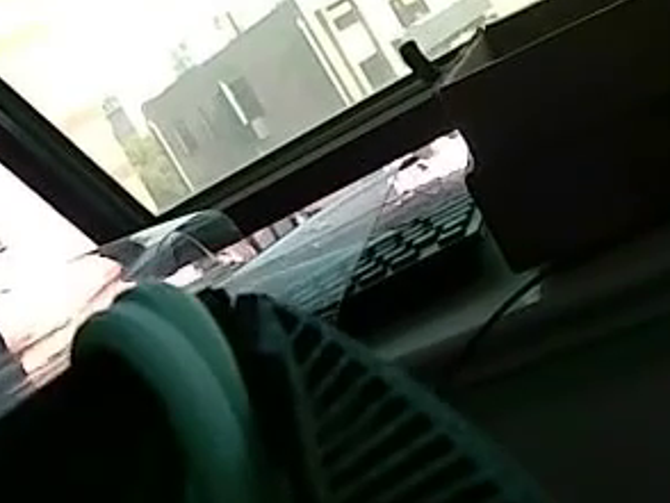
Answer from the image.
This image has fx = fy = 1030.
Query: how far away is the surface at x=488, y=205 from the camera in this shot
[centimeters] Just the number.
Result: 45.0
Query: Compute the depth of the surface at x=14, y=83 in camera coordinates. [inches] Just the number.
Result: 37.5
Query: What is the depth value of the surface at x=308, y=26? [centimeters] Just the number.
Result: 86.1
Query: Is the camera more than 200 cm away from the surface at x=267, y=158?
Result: No.
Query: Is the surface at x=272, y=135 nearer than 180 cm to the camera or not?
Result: Yes.
